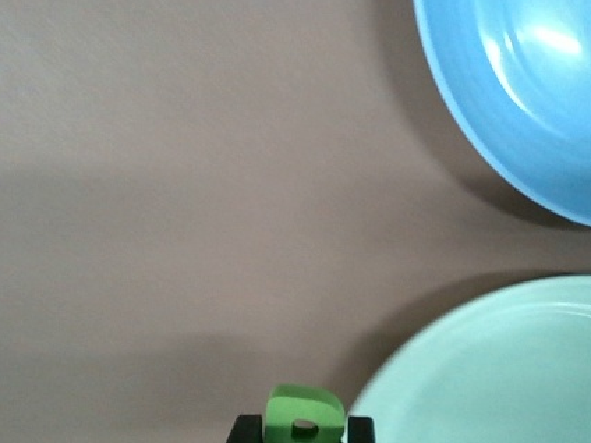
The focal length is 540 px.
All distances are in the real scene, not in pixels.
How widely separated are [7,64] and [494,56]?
185 mm

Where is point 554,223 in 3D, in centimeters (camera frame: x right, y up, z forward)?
(11.1, -0.1, 22.4)

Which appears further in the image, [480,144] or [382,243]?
[382,243]

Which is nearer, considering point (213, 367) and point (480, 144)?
point (480, 144)

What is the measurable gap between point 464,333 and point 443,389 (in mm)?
28

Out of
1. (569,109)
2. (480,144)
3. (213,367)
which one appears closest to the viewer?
(480,144)

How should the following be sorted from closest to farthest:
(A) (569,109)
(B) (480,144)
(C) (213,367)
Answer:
1. (B) (480,144)
2. (A) (569,109)
3. (C) (213,367)

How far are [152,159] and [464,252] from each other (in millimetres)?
134

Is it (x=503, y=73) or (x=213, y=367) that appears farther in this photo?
(x=213, y=367)

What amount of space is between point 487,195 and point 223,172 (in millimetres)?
109

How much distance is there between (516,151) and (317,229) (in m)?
0.08

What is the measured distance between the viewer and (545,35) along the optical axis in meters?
0.21

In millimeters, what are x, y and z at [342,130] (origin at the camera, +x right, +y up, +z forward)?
(19, 36, 218)

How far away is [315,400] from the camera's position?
0.478ft

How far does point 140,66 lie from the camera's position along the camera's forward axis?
0.706ft

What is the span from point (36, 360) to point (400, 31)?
20.1cm

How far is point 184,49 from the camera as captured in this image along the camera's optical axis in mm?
214

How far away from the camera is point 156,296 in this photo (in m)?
0.23

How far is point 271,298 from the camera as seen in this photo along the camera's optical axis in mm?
228

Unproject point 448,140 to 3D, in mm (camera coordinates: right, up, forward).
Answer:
(62, 33, 219)

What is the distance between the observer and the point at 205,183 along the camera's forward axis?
8.72 inches

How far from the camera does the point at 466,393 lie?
0.23 m

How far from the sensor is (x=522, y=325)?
8.63 inches
